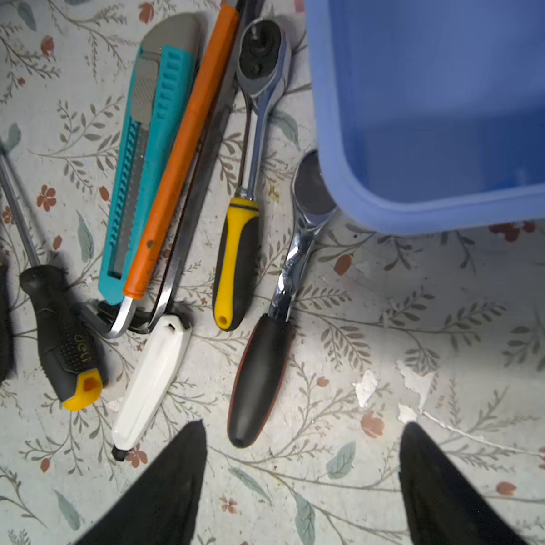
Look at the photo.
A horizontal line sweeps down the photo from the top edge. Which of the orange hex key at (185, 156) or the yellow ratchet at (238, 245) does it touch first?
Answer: The orange hex key
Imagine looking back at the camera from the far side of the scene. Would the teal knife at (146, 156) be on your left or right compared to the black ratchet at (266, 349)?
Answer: Right
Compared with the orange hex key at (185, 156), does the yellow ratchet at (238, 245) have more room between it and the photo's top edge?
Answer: Yes
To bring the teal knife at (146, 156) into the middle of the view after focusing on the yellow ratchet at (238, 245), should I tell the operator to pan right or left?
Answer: Left
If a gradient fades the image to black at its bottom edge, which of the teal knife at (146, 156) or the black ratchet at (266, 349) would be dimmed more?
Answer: The black ratchet
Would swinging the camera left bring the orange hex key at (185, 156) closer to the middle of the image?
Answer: Yes
